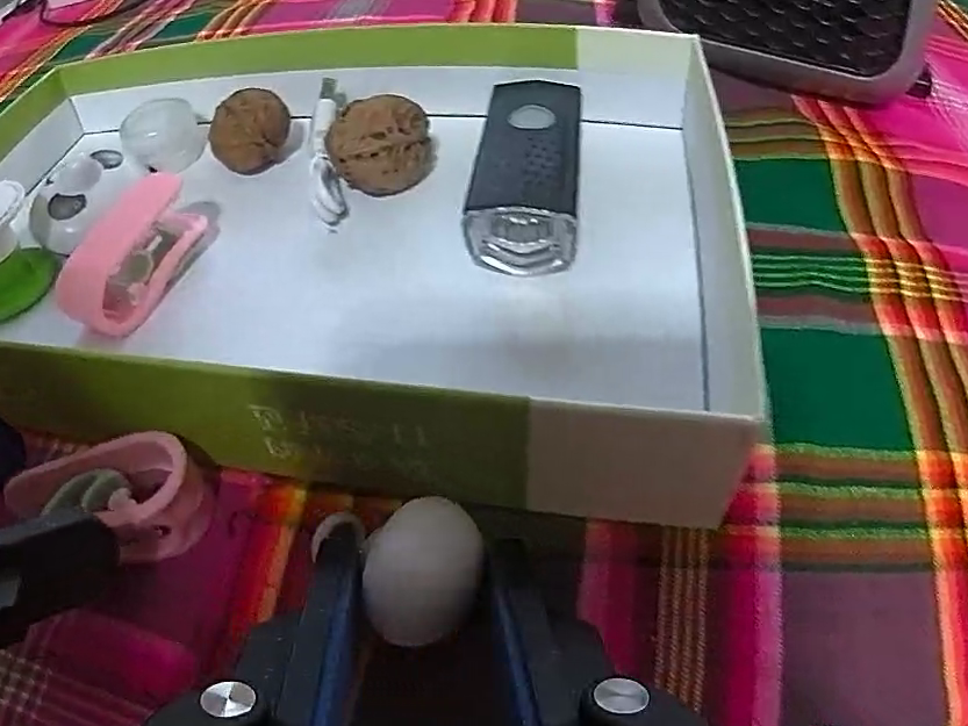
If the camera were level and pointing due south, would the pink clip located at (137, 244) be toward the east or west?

East

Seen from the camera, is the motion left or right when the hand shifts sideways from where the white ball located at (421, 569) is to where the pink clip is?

Left

